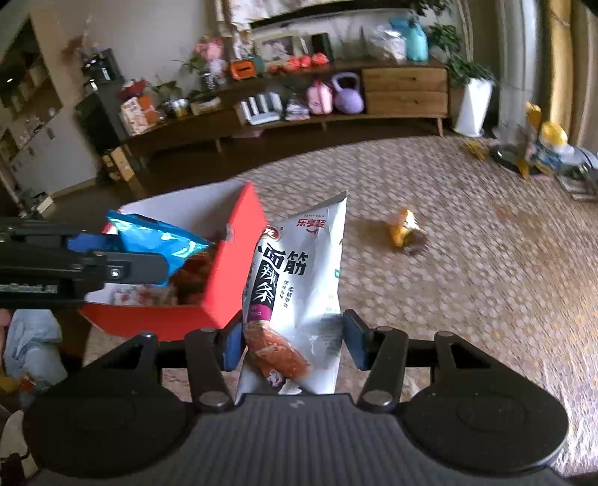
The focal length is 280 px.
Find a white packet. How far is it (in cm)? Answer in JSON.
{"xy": [291, 309], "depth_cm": 13.2}
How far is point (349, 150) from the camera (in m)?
0.604
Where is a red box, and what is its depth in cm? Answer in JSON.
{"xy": [243, 223], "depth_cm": 35.8}
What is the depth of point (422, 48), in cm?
119.1
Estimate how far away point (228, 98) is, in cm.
172.8
